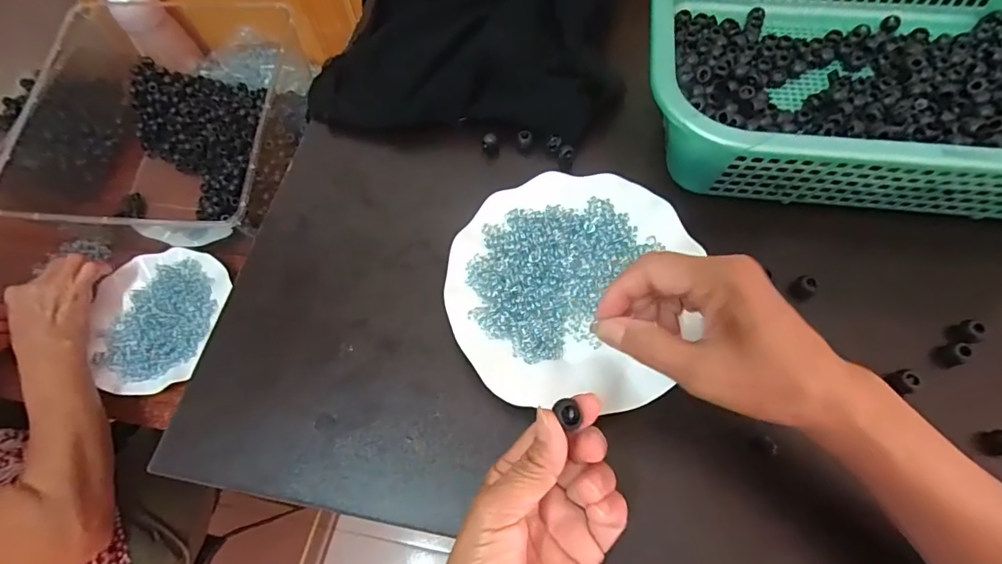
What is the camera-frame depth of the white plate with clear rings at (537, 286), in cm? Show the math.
Opposite edges: (448, 253), (705, 253)
Actual span across the view ≈ 19.1 cm
Span in the image = 705 − 448 = 257 px
Focal length ≈ 480 px
Distance = focal length × actual span ÷ span in the image = 480 × 19.1 ÷ 257 = 35.7 cm
